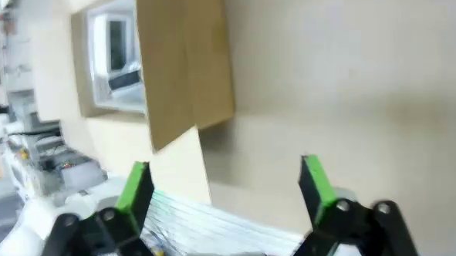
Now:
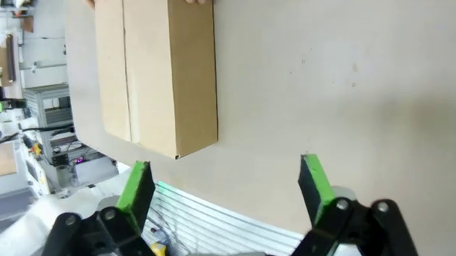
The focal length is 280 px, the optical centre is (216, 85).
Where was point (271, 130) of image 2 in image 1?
[273, 135]
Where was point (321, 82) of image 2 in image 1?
[326, 86]
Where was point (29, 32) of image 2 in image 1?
[13, 34]
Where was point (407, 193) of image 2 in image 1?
[412, 194]
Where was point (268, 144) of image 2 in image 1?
[271, 149]
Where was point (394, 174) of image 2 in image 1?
[399, 176]
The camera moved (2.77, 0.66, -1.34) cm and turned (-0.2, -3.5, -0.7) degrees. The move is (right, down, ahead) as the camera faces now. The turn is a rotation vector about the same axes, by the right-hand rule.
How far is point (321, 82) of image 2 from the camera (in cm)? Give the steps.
Same point in image 1: (326, 86)
Lens distortion: too large to triangulate
Depth: about 37.1 cm
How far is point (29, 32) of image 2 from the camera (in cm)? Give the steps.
Same point in image 1: (13, 34)
Lens distortion: too large to triangulate
Depth: about 466.5 cm
